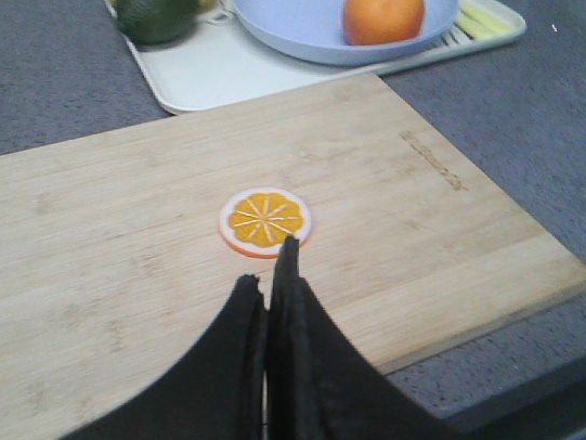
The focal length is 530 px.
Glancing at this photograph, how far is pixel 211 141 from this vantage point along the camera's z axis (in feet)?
1.25

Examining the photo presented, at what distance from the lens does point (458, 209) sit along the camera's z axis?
34.0 cm

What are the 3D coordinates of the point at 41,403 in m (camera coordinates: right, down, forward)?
(-0.113, 0.082, 0.242)

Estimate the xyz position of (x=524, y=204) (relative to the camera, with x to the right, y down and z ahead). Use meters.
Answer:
(0.155, -0.011, 0.364)

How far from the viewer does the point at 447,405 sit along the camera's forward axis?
267 mm

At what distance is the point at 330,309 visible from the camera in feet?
0.94

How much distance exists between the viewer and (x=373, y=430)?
2.47 inches

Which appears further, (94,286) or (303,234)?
(303,234)

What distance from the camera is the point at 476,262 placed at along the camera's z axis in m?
0.31

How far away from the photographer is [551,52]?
50.5 centimetres

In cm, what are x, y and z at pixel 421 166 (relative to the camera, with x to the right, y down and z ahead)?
(8.9, -3.7, 36.9)

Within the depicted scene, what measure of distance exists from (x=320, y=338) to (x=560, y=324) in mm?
258

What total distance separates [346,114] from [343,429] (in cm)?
36.6

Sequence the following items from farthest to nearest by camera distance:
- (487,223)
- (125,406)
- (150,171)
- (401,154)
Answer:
(401,154) > (150,171) > (487,223) > (125,406)

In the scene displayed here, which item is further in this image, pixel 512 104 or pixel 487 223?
pixel 512 104

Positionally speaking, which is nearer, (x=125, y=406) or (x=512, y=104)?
(x=125, y=406)

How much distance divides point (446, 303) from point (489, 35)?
33.2cm

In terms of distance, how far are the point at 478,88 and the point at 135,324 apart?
348 millimetres

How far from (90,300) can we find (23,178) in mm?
118

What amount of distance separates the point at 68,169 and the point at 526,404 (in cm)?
31.1

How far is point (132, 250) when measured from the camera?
307mm

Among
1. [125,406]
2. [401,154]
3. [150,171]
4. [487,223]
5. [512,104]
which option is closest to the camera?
[125,406]

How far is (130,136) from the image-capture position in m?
0.38
